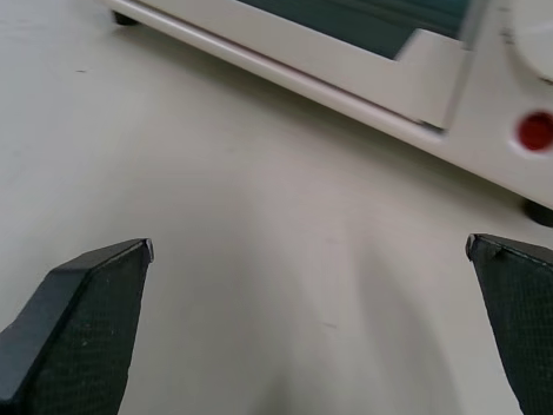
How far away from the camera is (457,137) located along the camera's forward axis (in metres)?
0.157

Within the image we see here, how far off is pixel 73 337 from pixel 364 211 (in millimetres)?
128

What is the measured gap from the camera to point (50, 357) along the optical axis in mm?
61

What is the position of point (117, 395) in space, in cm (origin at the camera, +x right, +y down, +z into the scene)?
(-2.7, 3.2, 7.9)

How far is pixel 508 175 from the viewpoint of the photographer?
0.490 feet

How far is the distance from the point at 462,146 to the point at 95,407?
0.135 m

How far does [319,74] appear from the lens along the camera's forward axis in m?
0.180

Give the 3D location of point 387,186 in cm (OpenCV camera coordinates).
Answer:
(4.5, -0.8, 18.8)

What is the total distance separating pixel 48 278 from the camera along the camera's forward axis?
3.04 inches

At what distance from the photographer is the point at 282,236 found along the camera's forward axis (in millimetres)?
167

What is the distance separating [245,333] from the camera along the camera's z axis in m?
0.137

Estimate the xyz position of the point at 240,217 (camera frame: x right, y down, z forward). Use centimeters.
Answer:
(-1.3, 0.4, 17.4)

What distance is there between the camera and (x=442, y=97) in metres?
0.155

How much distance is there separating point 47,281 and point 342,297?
0.307 feet

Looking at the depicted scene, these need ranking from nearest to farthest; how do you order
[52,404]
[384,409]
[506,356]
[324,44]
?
[52,404]
[506,356]
[384,409]
[324,44]

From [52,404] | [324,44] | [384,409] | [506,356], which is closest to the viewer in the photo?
[52,404]

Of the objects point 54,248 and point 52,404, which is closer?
point 52,404

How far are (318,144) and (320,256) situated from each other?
6.8 centimetres

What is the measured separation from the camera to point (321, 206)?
0.178m

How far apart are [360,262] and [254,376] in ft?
0.179

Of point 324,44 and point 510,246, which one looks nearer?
point 510,246

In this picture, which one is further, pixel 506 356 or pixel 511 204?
pixel 511 204
